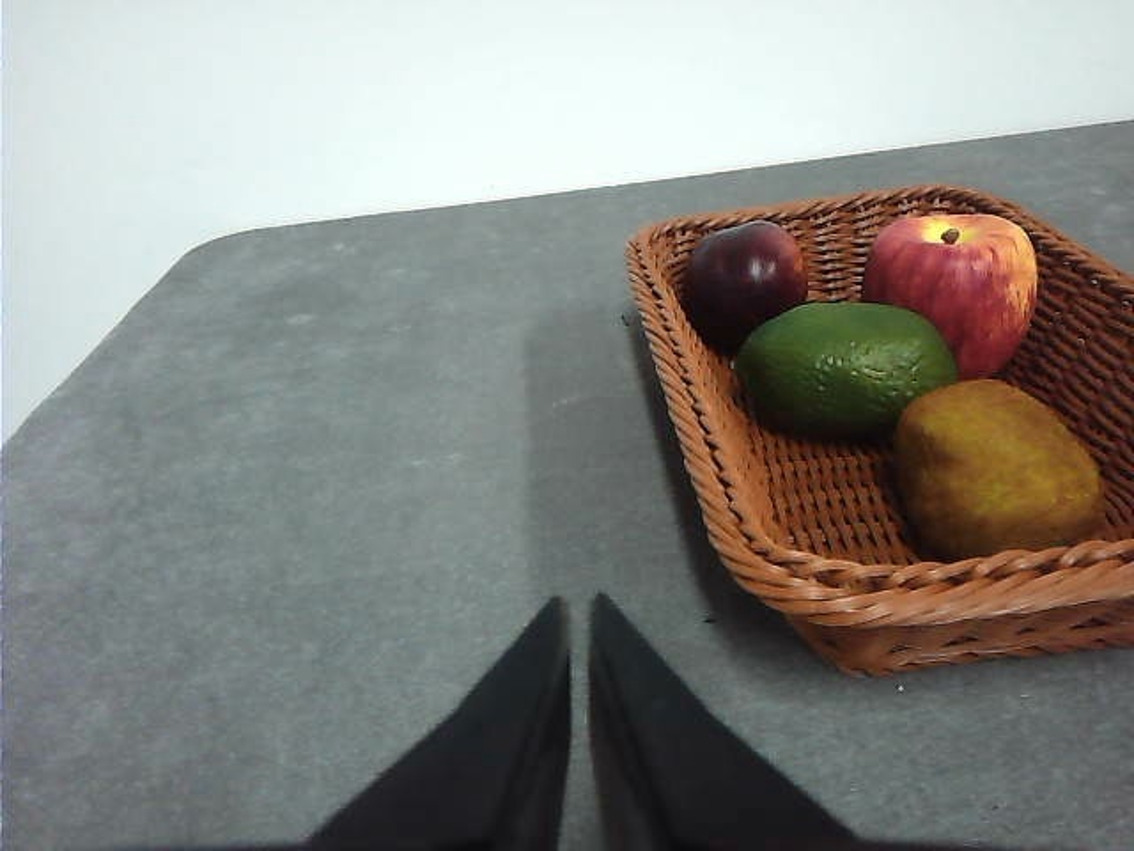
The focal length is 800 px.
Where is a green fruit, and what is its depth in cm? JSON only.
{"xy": [844, 367], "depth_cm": 30.5}
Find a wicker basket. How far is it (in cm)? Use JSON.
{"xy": [833, 532], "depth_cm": 28.9}
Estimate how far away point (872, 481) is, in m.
0.310
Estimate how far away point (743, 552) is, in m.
0.214
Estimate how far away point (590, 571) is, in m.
0.301
